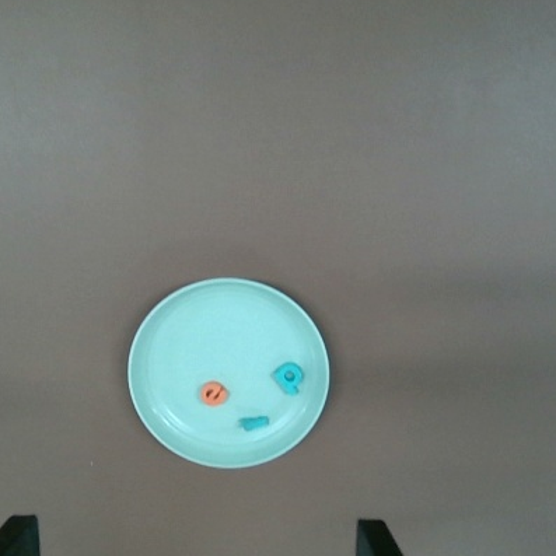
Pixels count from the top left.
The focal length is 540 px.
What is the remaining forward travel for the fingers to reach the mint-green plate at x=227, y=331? I'd say 38.5 centimetres.
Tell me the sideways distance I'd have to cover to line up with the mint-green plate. Best guess: 0.3 centimetres to the right.
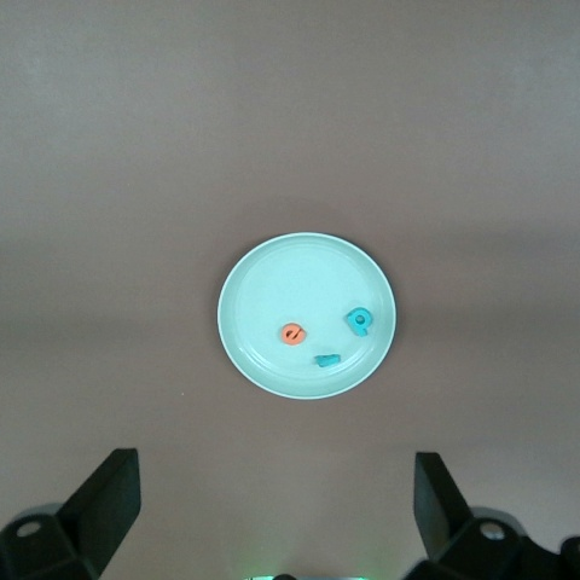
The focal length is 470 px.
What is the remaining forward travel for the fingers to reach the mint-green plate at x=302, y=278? I'd say 37.2 centimetres.
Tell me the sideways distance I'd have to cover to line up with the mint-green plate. Best guess: 0.3 centimetres to the right.
